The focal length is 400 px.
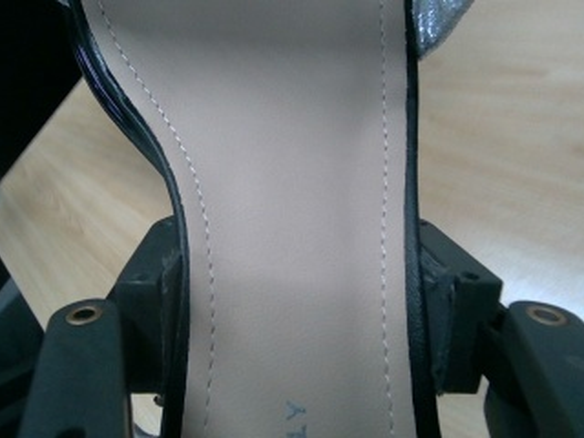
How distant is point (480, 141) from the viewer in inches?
10.99

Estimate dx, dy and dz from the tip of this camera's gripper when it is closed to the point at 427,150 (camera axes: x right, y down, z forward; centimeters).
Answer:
(9.8, -5.5, 18.0)

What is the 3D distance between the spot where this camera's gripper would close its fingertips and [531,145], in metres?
0.220

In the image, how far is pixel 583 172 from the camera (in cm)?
24.4

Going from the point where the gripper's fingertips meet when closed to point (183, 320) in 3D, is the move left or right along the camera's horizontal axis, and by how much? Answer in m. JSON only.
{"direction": "left", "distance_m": 0.019}

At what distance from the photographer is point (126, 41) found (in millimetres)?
80

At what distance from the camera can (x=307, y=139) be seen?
0.086 m

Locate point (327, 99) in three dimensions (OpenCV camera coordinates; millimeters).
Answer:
(7, -26, 87)

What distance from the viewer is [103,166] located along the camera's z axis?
18.87 inches

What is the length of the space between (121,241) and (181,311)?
361 mm

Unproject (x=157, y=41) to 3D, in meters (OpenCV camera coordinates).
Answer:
(-0.029, -0.038, 0.082)

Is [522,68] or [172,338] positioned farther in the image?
[522,68]

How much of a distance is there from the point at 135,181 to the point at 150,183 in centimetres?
2.6

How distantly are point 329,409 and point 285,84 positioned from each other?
0.215 feet

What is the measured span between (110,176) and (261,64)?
43.4cm

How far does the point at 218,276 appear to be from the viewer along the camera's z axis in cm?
7.6

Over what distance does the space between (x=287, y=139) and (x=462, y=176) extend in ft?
0.721

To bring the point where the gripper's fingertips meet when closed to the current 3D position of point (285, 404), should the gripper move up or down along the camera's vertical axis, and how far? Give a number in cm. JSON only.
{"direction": "down", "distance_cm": 2.7}

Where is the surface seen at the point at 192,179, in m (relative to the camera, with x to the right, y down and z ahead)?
(-0.020, -0.008, 0.079)

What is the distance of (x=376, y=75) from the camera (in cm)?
8.8

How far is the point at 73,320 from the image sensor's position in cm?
6.1

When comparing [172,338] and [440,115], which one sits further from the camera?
[440,115]

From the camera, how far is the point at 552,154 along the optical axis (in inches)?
10.07
